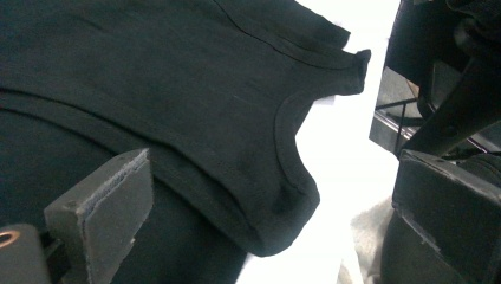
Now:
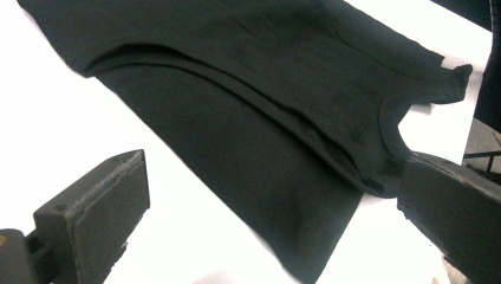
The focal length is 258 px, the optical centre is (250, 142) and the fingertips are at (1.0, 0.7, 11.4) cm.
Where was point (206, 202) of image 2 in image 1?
out of view
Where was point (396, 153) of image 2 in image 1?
[291, 176]
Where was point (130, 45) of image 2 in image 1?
out of view
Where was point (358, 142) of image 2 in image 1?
[247, 171]
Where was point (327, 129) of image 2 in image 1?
[207, 163]
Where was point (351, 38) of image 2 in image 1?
[246, 21]
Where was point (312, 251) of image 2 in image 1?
out of view
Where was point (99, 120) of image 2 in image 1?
out of view
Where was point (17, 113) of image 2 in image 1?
out of view
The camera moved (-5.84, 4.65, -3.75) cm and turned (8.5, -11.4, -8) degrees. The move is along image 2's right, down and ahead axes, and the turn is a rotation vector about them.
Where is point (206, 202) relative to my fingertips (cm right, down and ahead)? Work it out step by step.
Match in image 1: out of view, so can't triangulate
Depth by eye ≈ 15.5 cm
Right of the camera = (x − centre x) × depth / focal length = (206 − 250) × 15.5 / 258 = -2.6 cm
Down from the camera = (y − centre y) × depth / focal length = (202 − 142) × 15.5 / 258 = 3.6 cm
From the fingertips = (right, down, depth) − fingertips = (-2.6, 3.6, 15.5) − (1.0, 0.7, 11.4) = (-3.6, 2.9, 4.1) cm
Between the fingers? no
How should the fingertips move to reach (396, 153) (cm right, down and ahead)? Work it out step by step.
Match in image 1: (291, 176)
Lens distortion: small
With the camera's turn undone = (291, 176) rotated by (-8.5, 11.4, 8) degrees = (340, 229)
Shift in y = 229 − 153 = 76 px
Pixels from centre = 229 − 142 = 87 px
Depth = (focal length × move down − pixels from centre × move ahead) / shift = (258 × 4.65 − 87 × (-3.75)) / 76 = (1199.7 − (-326.25)) / 76 = 1525.95 / 76 = 20.1 cm
Right of the camera = (x − centre x) × depth / focal length = (396 − 250) × 20.1 / 258 = 11.4 cm
Down from the camera = (y − centre y) × depth / focal length = (153 − 142) × 20.1 / 258 = 0.9 cm
From the fingertips = (right, down, depth) − fingertips = (11.4, 0.9, 20.1) − (1.0, 0.7, 11.4) = (10.4, 0.2, 8.7) cm
Between the fingers? no
